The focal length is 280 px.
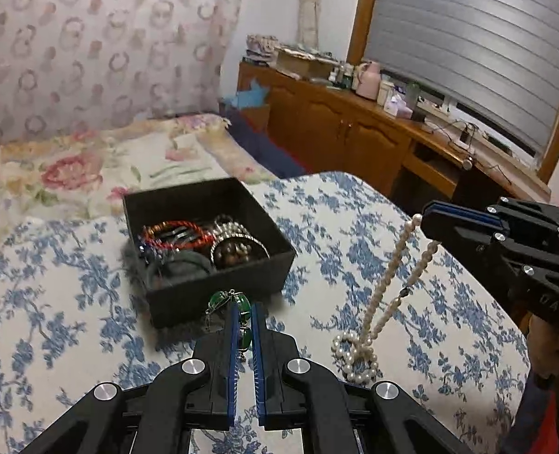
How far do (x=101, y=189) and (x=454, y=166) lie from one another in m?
1.556

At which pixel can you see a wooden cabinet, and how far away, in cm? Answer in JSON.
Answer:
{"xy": [361, 129], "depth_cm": 142.1}

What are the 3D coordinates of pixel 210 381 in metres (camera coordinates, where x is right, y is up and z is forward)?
(-0.019, -0.046, 0.073)

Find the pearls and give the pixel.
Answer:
(379, 292)

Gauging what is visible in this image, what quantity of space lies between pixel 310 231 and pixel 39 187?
0.948 metres

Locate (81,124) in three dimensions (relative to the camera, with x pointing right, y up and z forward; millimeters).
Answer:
(-1344, 740, 1527)

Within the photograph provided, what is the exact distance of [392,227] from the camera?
41.4cm

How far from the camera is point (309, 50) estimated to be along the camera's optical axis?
1.637m

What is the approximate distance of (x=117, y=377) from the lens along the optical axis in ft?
0.554

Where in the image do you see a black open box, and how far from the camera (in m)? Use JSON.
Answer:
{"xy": [269, 270], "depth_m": 0.237}

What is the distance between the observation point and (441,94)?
1430mm

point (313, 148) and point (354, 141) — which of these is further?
point (313, 148)

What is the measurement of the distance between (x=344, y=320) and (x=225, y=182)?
0.635 ft

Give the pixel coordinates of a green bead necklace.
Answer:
(243, 302)

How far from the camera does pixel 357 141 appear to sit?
146.1cm

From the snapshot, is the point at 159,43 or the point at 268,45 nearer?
the point at 159,43

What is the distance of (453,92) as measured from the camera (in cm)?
132.8

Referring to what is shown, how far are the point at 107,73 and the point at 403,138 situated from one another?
1847 millimetres

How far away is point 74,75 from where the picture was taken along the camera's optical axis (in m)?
1.291

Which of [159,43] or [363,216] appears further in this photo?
[159,43]

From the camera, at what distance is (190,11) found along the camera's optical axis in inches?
58.97
